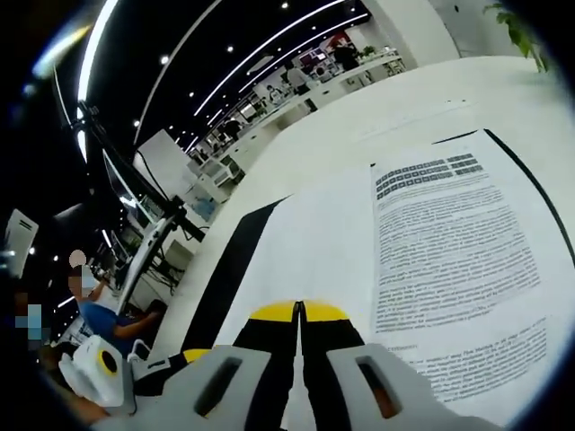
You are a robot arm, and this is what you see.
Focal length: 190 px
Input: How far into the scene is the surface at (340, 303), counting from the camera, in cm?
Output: Looks like 13.8 cm.
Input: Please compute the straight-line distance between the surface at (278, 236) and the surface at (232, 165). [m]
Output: 3.014 m or so.
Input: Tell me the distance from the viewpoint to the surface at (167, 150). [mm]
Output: About 3763 mm.
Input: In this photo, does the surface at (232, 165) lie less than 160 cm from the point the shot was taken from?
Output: no
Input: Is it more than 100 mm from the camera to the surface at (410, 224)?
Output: yes
